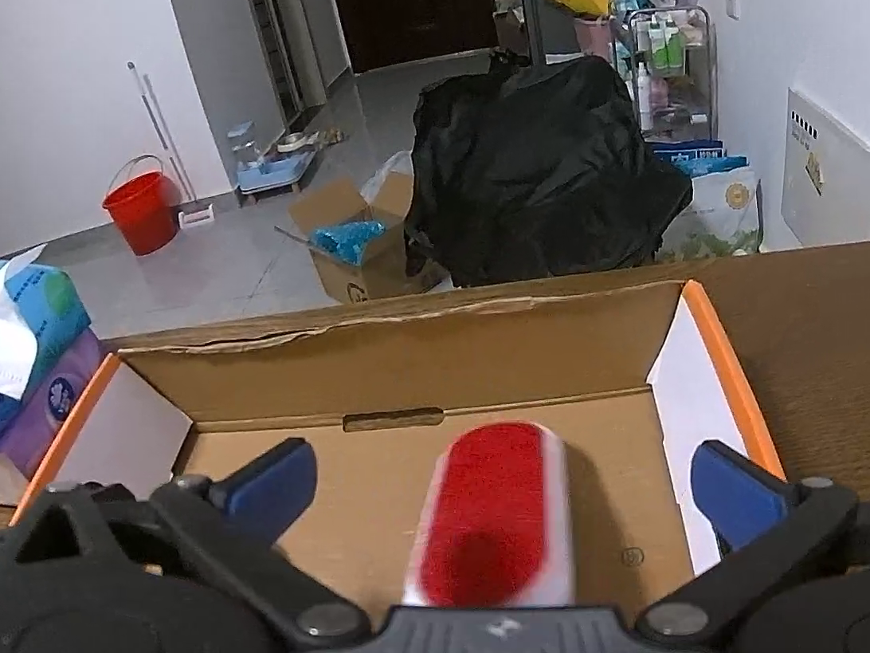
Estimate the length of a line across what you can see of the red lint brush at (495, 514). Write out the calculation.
Actual size ≈ 5.5 cm
Edge pixels: (421, 514), (570, 514)
Size in pixels = 570 − 421 = 149 px
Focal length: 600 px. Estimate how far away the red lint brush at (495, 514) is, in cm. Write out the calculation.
Depth = focal length × actual size ÷ size in pixels = 600 × 5.5 ÷ 149 = 22.1 cm
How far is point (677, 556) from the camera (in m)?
0.23
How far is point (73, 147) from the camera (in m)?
2.21
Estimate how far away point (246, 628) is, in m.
0.05
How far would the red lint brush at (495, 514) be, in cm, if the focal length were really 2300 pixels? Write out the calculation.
Depth = focal length × actual size ÷ size in pixels = 2300 × 5.5 ÷ 149 = 84.9 cm
